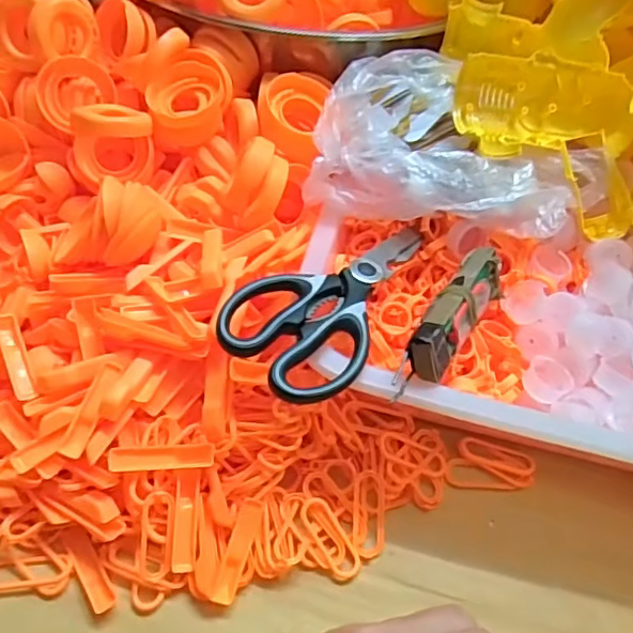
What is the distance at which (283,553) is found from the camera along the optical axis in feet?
1.26

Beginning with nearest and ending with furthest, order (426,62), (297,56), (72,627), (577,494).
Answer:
(72,627), (577,494), (426,62), (297,56)

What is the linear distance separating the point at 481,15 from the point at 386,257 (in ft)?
0.73

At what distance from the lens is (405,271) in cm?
44.3

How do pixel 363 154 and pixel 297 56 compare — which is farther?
pixel 297 56

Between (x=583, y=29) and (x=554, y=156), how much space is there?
112 millimetres

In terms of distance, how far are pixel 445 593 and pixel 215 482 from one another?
0.525 feet

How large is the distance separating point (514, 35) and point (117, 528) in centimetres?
46.0

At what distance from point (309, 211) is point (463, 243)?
0.12 metres

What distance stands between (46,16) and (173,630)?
43.9 centimetres

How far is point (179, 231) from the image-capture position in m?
0.44

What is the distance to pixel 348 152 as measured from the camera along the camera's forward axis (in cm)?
43.8

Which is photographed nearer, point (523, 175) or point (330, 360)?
point (330, 360)

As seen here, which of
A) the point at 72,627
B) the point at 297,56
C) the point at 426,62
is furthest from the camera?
the point at 297,56

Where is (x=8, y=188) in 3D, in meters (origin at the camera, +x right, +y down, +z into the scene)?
(-0.239, -0.099, 0.473)

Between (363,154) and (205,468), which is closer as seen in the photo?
(205,468)

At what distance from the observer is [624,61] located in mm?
499

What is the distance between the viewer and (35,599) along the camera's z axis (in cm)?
37.4

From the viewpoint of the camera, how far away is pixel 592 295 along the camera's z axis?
0.42 meters

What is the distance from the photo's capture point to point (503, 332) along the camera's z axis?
0.42m

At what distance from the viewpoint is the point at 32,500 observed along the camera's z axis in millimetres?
385

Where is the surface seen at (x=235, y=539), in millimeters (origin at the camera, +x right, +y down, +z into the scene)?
(-50, 139, 380)

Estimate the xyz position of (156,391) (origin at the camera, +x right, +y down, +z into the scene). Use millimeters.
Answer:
(-103, 49, 394)
